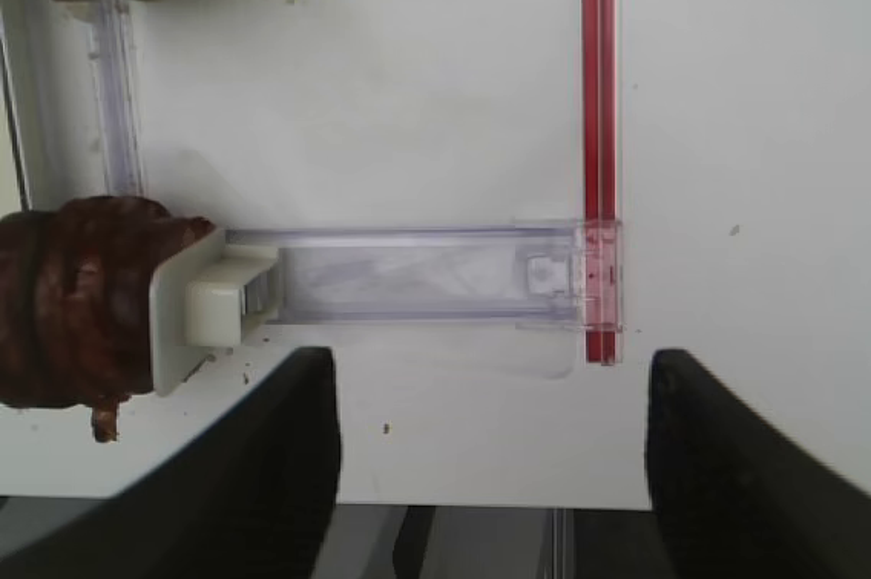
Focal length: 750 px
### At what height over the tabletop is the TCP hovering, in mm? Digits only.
138

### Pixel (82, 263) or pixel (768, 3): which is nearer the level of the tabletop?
pixel (768, 3)

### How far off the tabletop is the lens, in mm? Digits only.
249

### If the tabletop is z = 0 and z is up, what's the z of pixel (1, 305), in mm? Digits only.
67

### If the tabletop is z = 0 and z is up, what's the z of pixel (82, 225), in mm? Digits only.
49

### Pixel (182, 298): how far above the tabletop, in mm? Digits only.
49

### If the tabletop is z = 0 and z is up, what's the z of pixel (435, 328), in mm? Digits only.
0

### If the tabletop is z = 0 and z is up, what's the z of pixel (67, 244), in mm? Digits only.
55

